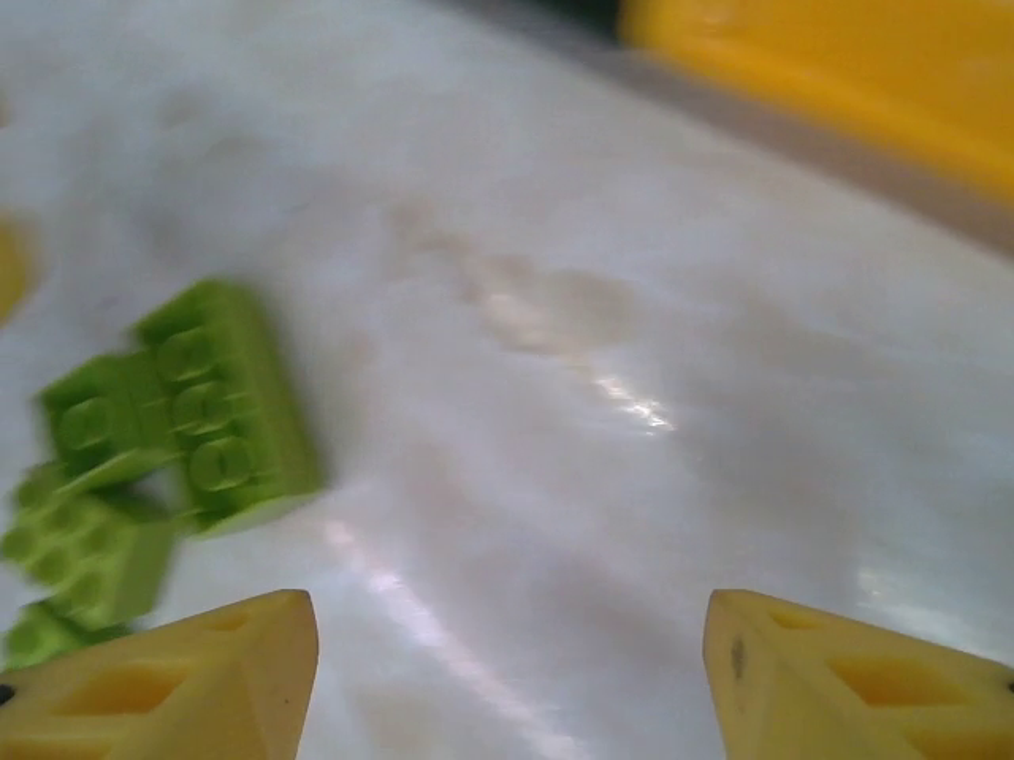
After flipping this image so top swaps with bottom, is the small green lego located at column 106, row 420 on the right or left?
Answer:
left
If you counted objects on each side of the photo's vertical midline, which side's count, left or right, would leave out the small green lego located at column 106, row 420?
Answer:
right
